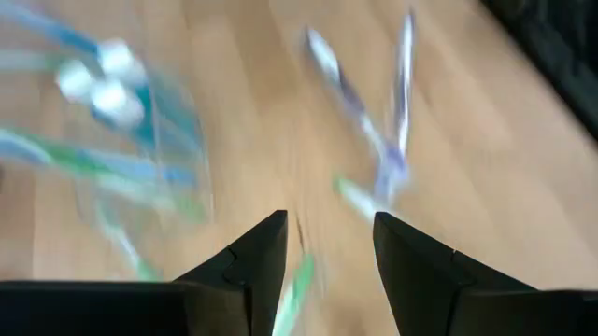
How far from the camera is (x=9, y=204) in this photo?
297mm

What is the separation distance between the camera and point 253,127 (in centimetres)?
28.1

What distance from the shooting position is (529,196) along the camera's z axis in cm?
22.2

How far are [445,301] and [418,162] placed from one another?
195 millimetres

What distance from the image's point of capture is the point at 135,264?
0.827 feet

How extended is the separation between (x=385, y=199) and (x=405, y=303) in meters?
0.152

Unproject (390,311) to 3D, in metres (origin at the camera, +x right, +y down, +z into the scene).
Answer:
(0.062, 0.098, 0.210)

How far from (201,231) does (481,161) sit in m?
0.234

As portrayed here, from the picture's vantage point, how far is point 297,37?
0.309 m

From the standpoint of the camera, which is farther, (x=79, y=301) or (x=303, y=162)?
(x=303, y=162)

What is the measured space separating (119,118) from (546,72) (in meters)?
0.335

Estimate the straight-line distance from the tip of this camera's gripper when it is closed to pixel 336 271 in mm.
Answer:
129

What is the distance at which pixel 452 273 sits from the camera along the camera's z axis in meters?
0.063

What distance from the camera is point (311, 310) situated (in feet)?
0.717

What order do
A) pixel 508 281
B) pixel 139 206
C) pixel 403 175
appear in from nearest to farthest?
pixel 508 281, pixel 403 175, pixel 139 206

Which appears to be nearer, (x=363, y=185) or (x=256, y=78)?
(x=363, y=185)

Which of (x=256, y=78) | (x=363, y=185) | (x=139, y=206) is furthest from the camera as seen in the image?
(x=256, y=78)

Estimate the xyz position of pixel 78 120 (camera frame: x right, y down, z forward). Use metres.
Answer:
(-0.239, -0.054, 0.321)

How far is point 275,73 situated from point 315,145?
0.090 m

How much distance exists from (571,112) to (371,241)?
192 millimetres

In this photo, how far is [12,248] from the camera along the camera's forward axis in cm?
27.8

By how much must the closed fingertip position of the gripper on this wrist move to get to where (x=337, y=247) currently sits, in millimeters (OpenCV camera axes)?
(17, 40, 121)

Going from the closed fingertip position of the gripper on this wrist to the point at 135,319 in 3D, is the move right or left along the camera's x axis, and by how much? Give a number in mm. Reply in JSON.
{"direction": "left", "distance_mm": 30}

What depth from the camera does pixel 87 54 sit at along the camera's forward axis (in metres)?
0.356

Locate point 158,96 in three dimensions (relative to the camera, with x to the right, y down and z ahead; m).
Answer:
(-0.149, -0.078, 0.313)

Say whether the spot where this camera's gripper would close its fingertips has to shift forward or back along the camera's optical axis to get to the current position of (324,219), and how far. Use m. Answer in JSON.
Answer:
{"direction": "forward", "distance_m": 0.131}

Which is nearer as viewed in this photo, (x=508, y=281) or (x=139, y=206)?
(x=508, y=281)
